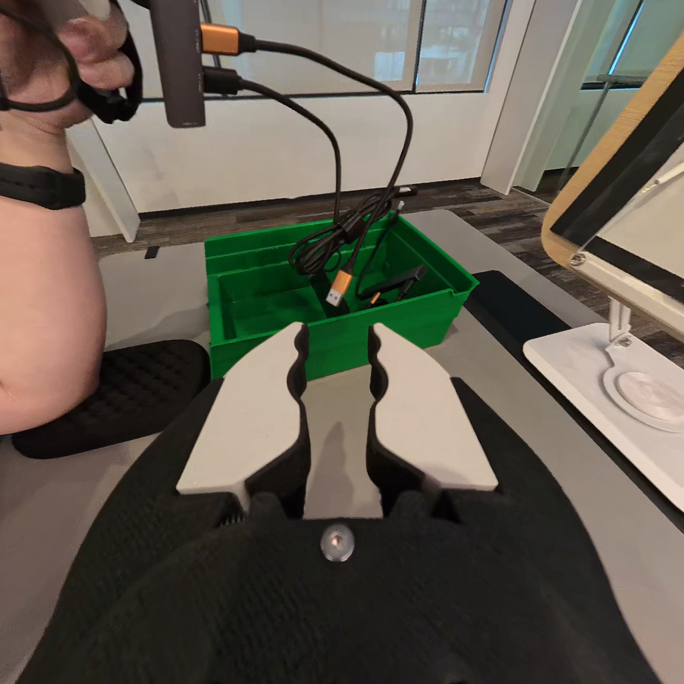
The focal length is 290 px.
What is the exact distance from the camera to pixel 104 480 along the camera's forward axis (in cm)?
26.6

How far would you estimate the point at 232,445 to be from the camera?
7.2 cm

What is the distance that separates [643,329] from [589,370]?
1682 mm

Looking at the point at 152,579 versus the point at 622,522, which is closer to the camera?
the point at 152,579

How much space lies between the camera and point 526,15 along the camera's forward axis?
228.7 cm

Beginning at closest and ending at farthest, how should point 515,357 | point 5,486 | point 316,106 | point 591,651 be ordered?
point 591,651 < point 5,486 < point 515,357 < point 316,106

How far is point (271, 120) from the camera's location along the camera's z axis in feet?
7.373

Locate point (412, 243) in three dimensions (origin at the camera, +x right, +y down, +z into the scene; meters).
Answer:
(0.101, -0.142, 0.411)

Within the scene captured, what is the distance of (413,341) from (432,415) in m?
0.286

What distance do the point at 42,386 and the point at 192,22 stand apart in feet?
1.020

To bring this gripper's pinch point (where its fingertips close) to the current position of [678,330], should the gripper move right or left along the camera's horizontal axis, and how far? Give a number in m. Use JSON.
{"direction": "right", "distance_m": 0.250}

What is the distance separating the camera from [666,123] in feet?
0.768

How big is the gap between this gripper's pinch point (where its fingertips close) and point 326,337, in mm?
145

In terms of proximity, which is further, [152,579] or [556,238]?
[556,238]

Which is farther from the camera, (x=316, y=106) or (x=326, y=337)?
(x=316, y=106)

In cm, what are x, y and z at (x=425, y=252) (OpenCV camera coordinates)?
(11.2, -12.0, 38.6)

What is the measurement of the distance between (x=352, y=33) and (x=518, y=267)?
8.733 ft

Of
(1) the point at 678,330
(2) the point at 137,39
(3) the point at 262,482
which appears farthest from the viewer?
(2) the point at 137,39

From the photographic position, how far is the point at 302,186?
2.626 metres

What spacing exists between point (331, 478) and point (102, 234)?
2850 mm

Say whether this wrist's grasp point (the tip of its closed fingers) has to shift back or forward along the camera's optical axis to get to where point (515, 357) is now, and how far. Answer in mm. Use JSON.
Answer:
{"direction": "forward", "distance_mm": 227}

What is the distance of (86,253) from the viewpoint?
0.842 feet

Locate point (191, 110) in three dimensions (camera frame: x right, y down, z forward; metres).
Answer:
(-0.063, -0.097, 0.120)

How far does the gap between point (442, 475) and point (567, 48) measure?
12.388ft

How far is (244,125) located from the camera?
2.211 m

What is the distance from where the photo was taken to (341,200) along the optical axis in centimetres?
275.3

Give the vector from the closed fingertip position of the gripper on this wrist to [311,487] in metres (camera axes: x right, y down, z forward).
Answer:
(-0.027, 0.140, 0.117)
